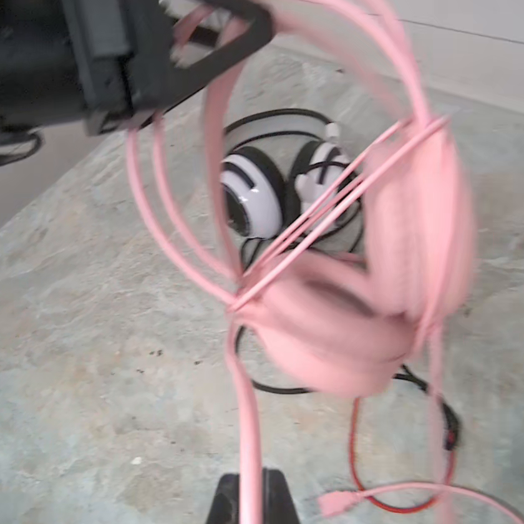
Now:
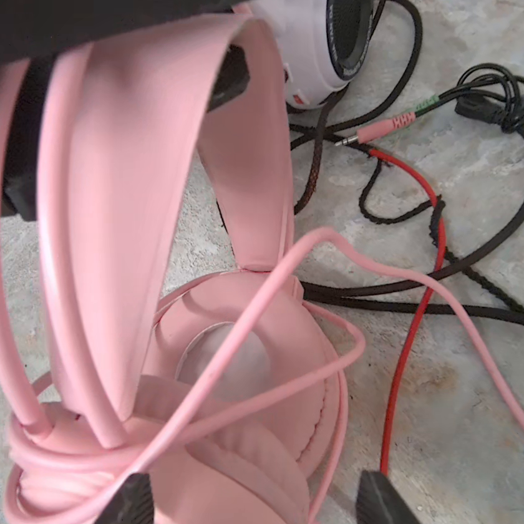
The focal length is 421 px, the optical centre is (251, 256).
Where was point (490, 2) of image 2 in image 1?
hidden
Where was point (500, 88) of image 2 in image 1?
hidden
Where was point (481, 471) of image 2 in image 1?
[397, 432]
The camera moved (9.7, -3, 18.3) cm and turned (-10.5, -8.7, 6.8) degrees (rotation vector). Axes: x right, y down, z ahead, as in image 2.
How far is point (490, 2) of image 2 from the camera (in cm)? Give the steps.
Match in image 1: hidden, so can't triangulate
Depth: about 27.2 cm
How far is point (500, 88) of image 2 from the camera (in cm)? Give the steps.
Match in image 1: hidden, so can't triangulate
Depth: about 24.4 cm
